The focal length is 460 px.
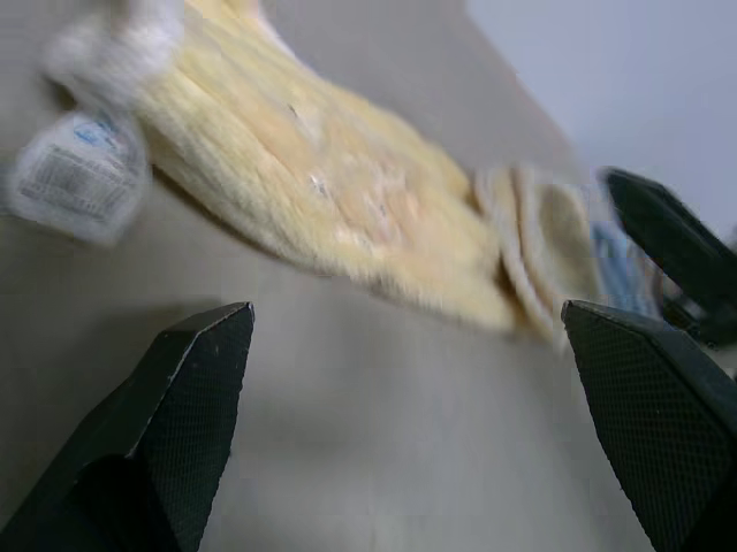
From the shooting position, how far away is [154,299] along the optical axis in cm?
9.9

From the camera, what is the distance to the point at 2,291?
8.0 centimetres

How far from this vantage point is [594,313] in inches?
3.58

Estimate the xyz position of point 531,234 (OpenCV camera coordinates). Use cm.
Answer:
(8.5, -2.4, 23.9)

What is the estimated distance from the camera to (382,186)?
7.15 inches

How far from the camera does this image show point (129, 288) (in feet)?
0.317

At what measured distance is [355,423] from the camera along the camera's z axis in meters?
0.128

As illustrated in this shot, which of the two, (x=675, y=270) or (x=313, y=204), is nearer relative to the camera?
(x=313, y=204)

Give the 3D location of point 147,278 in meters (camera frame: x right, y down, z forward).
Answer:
(-0.049, 0.000, 0.100)

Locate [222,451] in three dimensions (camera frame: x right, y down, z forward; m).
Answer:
(-0.027, 0.031, 0.082)

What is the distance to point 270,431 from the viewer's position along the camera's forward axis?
104mm

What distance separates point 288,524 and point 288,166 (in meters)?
0.092

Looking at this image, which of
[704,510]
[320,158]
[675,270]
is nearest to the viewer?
[704,510]

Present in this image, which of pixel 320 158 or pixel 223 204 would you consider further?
pixel 320 158

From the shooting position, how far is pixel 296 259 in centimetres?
13.6

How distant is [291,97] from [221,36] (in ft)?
0.092

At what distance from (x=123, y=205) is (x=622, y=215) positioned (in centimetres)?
23.0

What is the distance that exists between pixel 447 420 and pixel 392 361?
0.104 feet

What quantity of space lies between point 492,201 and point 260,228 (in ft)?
0.502

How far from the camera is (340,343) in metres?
0.137

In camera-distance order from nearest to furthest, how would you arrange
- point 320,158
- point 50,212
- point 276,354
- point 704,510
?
point 704,510 < point 50,212 < point 276,354 < point 320,158

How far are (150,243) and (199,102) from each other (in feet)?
0.116

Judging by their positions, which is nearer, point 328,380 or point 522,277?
point 328,380
